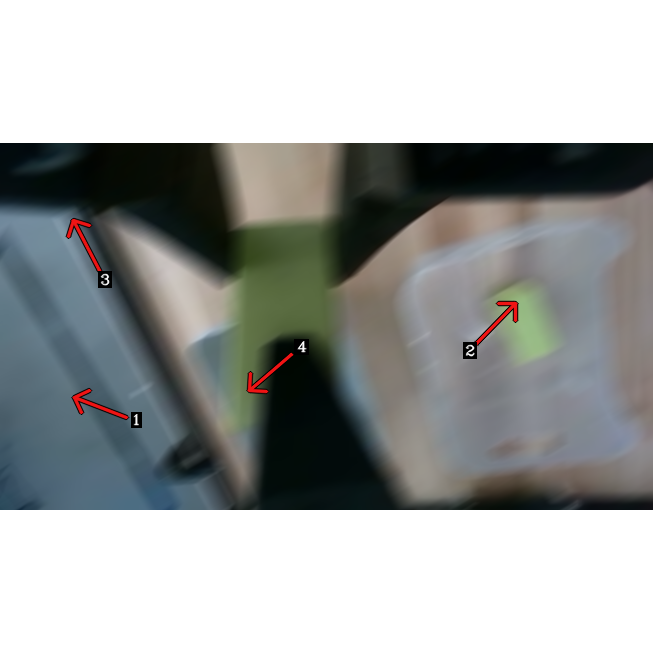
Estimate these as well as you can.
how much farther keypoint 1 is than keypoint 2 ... 150.5 centimeters
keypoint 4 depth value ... 8.4 centimeters
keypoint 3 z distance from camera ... 34.1 centimeters
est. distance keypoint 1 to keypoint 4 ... 217.2 centimeters
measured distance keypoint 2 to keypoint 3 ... 43.3 centimeters
